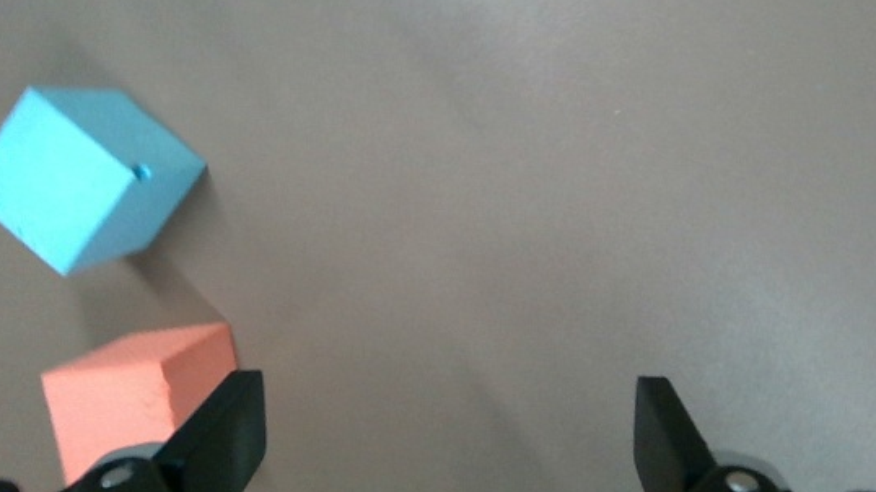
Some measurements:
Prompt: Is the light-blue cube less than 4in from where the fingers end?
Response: No.

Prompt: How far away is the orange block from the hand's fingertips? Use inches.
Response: 7.8in.

